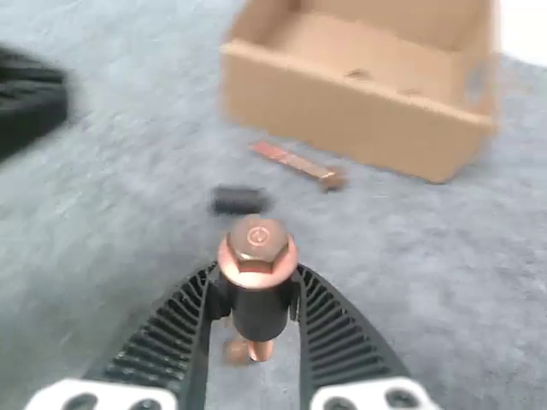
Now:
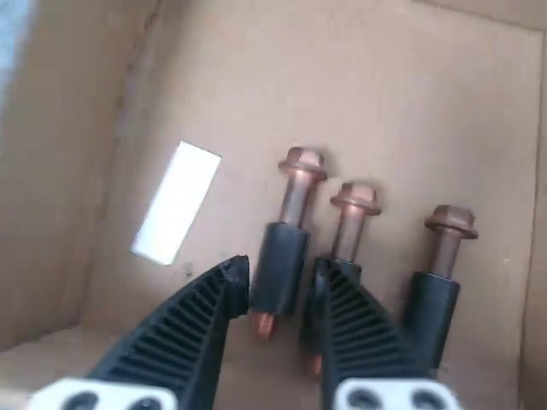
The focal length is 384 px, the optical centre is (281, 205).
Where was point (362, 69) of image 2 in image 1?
[357, 51]
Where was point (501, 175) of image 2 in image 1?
[426, 94]
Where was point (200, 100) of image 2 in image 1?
[282, 52]
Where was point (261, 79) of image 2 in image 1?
[310, 49]
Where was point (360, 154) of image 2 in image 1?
[357, 79]
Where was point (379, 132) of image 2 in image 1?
[366, 73]
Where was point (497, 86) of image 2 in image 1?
[422, 63]
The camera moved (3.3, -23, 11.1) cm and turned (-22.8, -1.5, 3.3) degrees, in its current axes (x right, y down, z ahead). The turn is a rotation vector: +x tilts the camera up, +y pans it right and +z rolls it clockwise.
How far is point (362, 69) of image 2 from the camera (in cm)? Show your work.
Same point in image 1: (357, 51)
Lens distortion: small
Corrected for the turn = (357, 51) rotated by (22.8, 1.5, -3.3) degrees = (376, -183)
Shift in y = -183 - 69 = -252 px
Pixels from centre = -183 - 205 = -388 px
Depth = (focal length × move down - pixels from centre × move ahead) / shift = (384 × (-23) - (-388) × 11.1) / (-252) = (-8832 - (-4306.8)) / (-252) = -4525.2 / (-252) = 18.0 cm
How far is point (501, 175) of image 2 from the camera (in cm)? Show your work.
Same point in image 1: (426, 94)
Lens distortion: small
Corrected for the turn = (426, 94) rotated by (22.8, 1.5, -3.3) degrees = (461, -120)
Shift in y = -120 - 175 = -295 px
Pixels from centre = -120 - 205 = -325 px
Depth = (focal length × move down - pixels from centre × move ahead) / shift = (384 × (-23) - (-325) × 11.1) / (-295) = (-8832 - (-3607.5)) / (-295) = -5224.5 / (-295) = 17.7 cm
